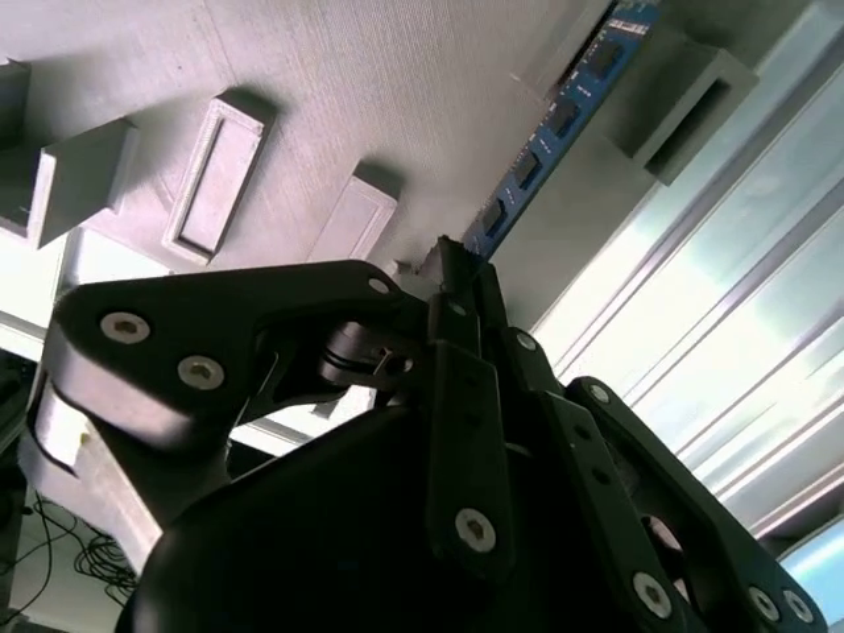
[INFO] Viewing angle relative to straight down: 32 degrees
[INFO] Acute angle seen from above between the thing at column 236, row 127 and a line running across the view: 59 degrees
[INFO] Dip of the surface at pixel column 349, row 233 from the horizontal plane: 11 degrees
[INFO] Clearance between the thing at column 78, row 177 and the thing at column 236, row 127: 2.0 cm
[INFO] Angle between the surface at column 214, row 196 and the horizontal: 2 degrees
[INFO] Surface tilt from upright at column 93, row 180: 2 degrees
